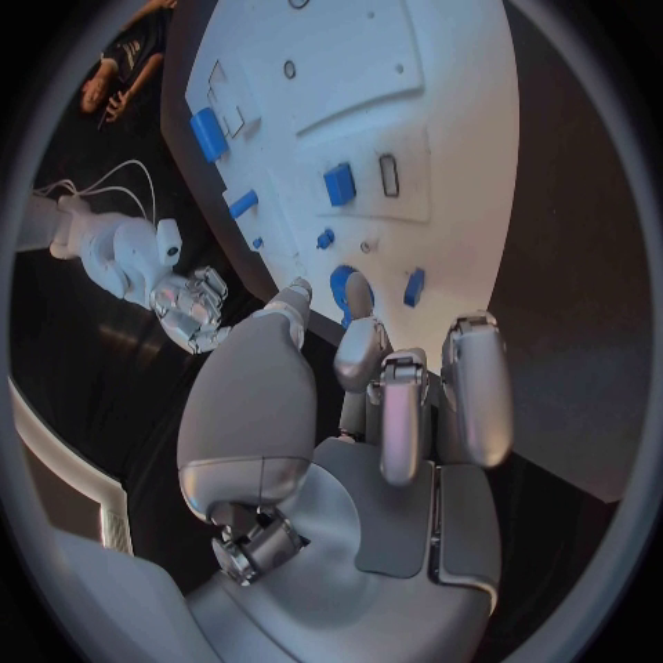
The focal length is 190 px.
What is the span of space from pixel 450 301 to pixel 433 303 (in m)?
0.02

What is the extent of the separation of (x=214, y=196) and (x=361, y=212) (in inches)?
15.16

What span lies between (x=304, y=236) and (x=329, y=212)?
69mm

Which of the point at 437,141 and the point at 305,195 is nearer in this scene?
the point at 437,141

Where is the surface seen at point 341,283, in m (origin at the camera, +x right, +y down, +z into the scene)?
(0.009, -0.044, 0.208)

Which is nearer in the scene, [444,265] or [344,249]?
[444,265]

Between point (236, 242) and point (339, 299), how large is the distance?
0.35 metres

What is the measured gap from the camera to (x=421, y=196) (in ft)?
0.33

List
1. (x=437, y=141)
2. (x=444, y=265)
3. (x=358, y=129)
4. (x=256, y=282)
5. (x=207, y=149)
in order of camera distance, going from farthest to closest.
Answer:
(x=256, y=282), (x=207, y=149), (x=444, y=265), (x=358, y=129), (x=437, y=141)

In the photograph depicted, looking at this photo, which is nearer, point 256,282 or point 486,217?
point 486,217

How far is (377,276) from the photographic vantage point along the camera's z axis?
18.6cm

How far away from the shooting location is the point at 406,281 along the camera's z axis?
163 mm

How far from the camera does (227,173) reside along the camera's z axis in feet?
0.76

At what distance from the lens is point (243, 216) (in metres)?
0.26

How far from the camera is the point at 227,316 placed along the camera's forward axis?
1.11 metres

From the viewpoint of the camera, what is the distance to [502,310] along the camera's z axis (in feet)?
0.36

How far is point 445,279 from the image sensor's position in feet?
0.44

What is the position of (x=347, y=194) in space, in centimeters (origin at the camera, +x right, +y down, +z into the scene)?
(1.0, -8.3, 12.5)

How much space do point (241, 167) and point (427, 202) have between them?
244 millimetres

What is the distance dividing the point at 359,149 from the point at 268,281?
364mm

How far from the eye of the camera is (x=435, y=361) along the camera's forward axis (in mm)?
201

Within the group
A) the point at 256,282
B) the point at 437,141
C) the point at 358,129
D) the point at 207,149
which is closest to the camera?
the point at 437,141

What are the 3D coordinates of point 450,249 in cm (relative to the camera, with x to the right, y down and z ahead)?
(8.5, -4.8, 11.5)
